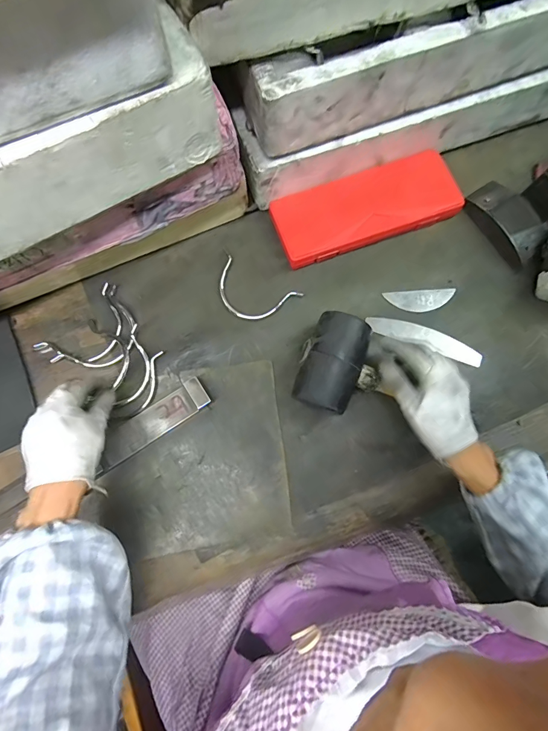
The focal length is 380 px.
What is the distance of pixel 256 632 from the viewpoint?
0.430 m

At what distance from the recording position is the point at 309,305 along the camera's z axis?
1.699ft

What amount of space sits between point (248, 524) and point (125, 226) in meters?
0.371

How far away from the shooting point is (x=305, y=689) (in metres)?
0.226

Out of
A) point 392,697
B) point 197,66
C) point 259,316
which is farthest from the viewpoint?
point 259,316

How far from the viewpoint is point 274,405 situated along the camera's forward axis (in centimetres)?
48.7

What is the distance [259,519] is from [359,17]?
535 mm

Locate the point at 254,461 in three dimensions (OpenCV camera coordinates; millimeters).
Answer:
(-24, 120, 473)

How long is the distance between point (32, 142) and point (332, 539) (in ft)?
1.596

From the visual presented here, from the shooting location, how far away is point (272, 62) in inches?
14.99

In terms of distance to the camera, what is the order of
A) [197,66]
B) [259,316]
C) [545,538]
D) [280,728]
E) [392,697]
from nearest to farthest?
[392,697] → [280,728] → [197,66] → [545,538] → [259,316]

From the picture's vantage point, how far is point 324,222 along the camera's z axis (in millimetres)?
524

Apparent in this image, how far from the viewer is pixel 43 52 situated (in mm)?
228

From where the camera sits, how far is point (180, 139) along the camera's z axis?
32.4 centimetres

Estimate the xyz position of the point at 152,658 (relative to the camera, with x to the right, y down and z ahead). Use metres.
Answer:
(-0.160, 0.385, 0.499)

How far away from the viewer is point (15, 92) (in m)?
0.240

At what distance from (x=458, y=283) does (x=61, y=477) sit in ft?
1.745

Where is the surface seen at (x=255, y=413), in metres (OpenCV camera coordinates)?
(-0.024, 0.061, 0.485)

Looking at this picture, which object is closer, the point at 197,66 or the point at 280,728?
the point at 280,728

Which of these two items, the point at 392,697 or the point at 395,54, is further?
the point at 395,54

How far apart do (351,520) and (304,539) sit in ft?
0.203

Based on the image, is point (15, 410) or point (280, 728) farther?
point (15, 410)

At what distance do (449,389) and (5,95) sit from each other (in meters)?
0.432
